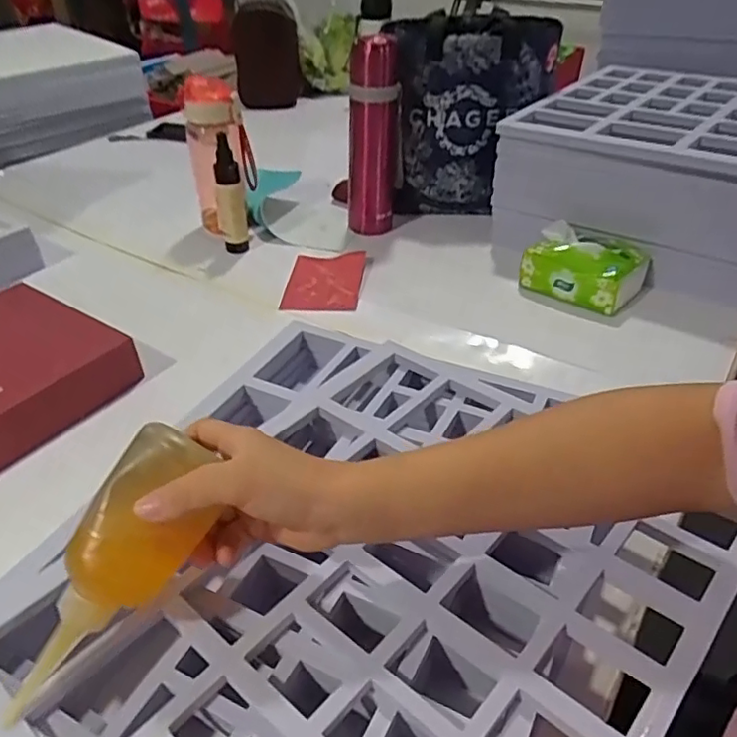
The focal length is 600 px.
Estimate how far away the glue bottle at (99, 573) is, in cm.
33.4
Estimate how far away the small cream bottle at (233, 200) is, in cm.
81.7
